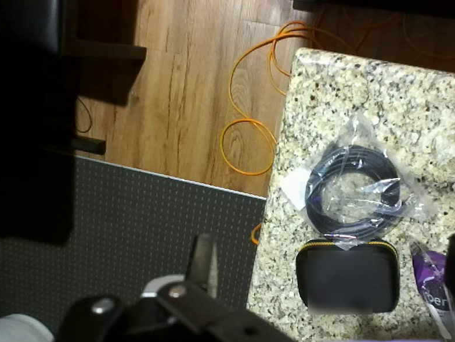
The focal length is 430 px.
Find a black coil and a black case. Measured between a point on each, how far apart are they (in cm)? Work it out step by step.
Black coil: pixel (353, 159), depth ≈ 55.4 cm
Black case: pixel (348, 278), depth ≈ 57.8 cm
Gap in the image plane ≈ 15.9 cm
Depth gap = 57.8 - 55.4 = 2.4 cm
Straight-line distance = √(gap in the image plane² + depth gap²) = √(15.9² + 2.4²) = 16.1 cm
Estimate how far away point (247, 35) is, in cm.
137.6
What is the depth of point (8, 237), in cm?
182.2
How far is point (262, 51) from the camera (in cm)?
138.2
